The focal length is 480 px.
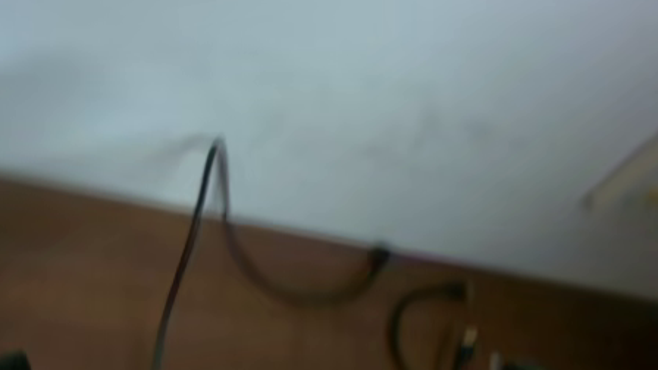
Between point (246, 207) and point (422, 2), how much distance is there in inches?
10.72

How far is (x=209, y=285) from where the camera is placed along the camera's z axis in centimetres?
46.0

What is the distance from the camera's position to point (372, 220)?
1.756ft

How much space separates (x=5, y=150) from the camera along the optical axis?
1.466ft

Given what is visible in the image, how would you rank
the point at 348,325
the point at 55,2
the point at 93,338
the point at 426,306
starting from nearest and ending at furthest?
the point at 55,2
the point at 93,338
the point at 348,325
the point at 426,306

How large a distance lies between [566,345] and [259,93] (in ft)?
1.438

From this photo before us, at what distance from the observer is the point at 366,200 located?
51.1cm

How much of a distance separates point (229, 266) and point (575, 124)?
13.51 inches

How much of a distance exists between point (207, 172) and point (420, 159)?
0.209m

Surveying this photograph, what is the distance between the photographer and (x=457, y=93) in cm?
41.4

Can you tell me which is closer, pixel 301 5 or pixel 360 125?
pixel 301 5

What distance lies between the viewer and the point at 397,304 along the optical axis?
51.9cm

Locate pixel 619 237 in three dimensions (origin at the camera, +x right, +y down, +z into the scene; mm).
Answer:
(313, 58, 557)

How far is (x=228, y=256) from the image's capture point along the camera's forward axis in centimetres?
49.0

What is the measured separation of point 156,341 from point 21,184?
22.7 cm

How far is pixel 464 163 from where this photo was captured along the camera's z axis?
1.553 feet

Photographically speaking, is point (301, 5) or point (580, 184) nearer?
point (301, 5)

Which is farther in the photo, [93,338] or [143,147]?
[143,147]

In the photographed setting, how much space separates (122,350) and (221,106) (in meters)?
0.231

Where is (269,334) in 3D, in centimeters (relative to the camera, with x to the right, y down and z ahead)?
(-5.7, 14.3, 44.7)

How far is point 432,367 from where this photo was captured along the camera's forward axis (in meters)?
0.482

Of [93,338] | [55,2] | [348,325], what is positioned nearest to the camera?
[55,2]

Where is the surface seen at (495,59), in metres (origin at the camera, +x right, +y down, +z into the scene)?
(0.127, -0.097, 0.392)
